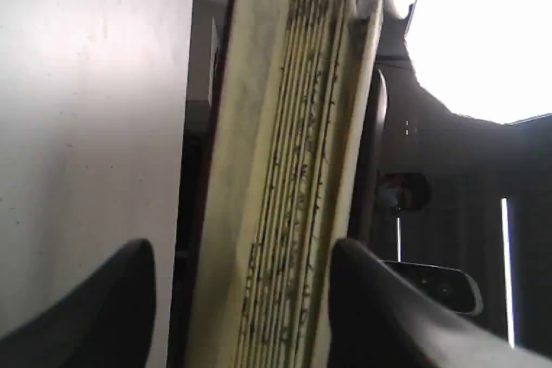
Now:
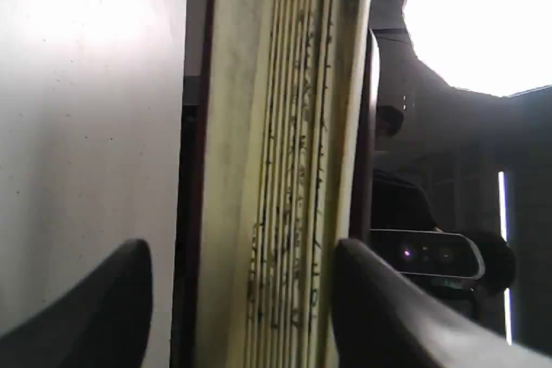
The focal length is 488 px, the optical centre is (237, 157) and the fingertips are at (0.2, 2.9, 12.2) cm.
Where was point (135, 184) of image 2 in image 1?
[135, 206]
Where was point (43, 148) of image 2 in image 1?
[45, 175]
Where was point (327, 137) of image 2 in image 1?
[327, 167]
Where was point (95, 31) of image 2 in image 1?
[99, 63]
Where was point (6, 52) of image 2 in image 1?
[12, 86]
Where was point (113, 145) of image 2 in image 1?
[115, 171]
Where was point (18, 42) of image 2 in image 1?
[24, 76]
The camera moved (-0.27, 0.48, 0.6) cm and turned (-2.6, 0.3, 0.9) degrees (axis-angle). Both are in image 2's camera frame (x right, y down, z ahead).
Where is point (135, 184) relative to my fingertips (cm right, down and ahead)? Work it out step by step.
In image 1: (135, 206)
Lens distortion: small
Corrected for the turn = (135, 206) rotated by (2.6, -0.3, -0.9) degrees = (133, 185)
Parallax in x = 133 - 135 = -2 px, too small to triangulate
Estimated depth ≈ 37.3 cm
Right of the camera = (x - centre x) × depth / focal length = (135 - 237) × 37.3 / 488 = -7.8 cm
Down from the camera = (y - centre y) × depth / focal length = (184 - 157) × 37.3 / 488 = 2.1 cm
From the fingertips = (right, down, depth) - fingertips = (-7.8, 2.1, 37.3) - (0.2, 2.9, 12.2) = (-8.0, -0.8, 25.1) cm
Between the fingers? no
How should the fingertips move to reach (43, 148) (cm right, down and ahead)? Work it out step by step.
In image 1: (45, 175)
Lens distortion: small
Corrected for the turn = (45, 175) rotated by (2.6, -0.3, -0.9) degrees = (42, 156)
Parallax in y = 156 - 148 = 8 px, too small to triangulate
Estimated depth ≈ 22.0 cm
Right of the camera = (x - centre x) × depth / focal length = (43 - 237) × 22.0 / 488 = -8.7 cm
Down from the camera = (y - centre y) × depth / focal length = (148 - 157) × 22.0 / 488 = -0.4 cm
From the fingertips = (right, down, depth) - fingertips = (-8.7, -0.4, 22.0) - (0.2, 2.9, 12.2) = (-8.9, -3.3, 9.8) cm
Between the fingers? no
